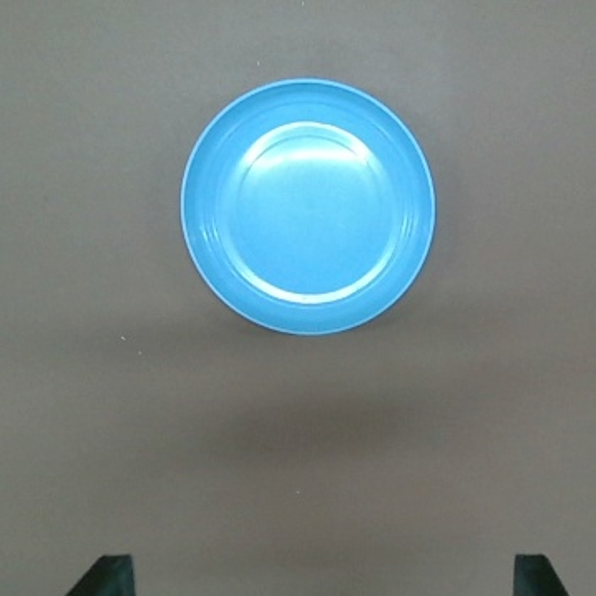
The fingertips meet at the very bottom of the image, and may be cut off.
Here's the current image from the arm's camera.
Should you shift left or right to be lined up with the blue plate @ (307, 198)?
left
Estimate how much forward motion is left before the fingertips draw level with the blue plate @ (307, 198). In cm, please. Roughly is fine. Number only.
36
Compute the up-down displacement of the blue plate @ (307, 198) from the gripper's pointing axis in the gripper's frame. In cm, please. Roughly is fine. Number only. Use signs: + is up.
+13
